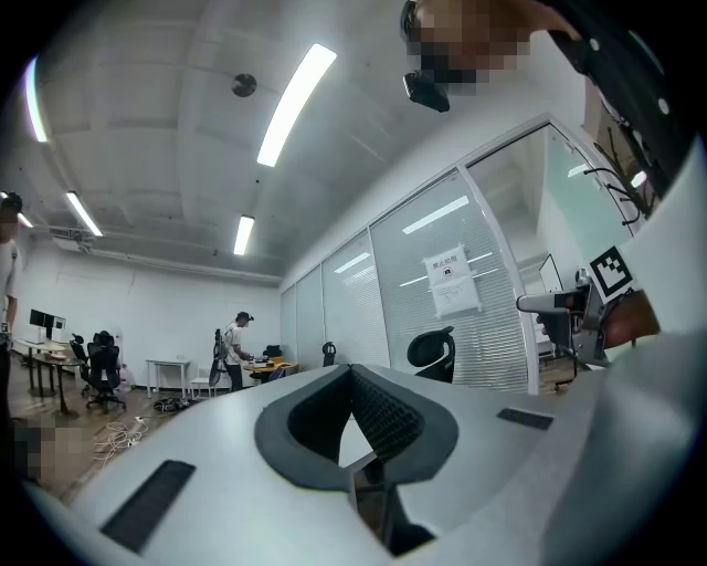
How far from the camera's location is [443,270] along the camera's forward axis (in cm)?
115.0

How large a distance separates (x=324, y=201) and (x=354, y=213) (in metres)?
1.12

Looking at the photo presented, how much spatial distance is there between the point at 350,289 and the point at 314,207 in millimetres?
2035

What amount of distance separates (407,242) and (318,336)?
6.174 feet

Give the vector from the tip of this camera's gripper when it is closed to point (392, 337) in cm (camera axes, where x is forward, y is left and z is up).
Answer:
(133.7, -37.6, -45.6)

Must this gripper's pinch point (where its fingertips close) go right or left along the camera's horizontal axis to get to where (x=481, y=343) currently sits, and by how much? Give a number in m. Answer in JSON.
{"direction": "right", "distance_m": 0.839}

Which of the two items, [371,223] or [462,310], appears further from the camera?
[371,223]

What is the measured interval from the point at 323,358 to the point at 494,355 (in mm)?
2124

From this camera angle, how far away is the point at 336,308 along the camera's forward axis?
2203 mm

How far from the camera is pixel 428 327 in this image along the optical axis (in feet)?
3.95

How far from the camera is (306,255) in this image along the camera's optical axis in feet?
10.36

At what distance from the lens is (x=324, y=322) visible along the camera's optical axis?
2.39 m

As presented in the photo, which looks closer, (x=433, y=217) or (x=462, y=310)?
(x=462, y=310)

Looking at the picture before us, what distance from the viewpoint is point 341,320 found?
2077mm

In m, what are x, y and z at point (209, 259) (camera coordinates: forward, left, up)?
(3.359, 3.467, 0.557)

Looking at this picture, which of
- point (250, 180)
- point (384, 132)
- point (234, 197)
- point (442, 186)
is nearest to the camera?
point (442, 186)

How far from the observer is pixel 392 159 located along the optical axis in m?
1.68

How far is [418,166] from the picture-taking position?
139.8cm

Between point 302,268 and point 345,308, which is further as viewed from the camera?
point 302,268

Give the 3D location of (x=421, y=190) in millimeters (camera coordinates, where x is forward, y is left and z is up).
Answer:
(1366, -659, 848)

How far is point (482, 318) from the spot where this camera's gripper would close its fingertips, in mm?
1176

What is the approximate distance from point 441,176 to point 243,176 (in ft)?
9.51

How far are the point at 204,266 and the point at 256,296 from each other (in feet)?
4.90

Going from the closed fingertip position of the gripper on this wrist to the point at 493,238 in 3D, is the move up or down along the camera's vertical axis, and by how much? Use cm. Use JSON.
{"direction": "up", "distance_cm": 34.6}

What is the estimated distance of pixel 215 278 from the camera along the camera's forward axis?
350.8 centimetres

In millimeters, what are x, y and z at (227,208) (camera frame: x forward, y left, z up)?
(2777, 2514, 1500)

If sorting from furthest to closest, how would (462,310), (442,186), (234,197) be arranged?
(234,197)
(442,186)
(462,310)
